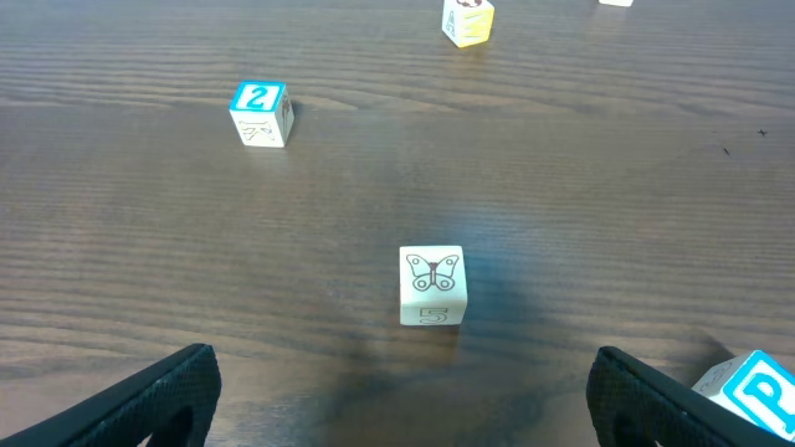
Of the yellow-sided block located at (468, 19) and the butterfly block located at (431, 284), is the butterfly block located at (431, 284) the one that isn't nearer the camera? no
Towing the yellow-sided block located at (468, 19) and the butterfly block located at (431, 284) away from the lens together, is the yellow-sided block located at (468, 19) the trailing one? no
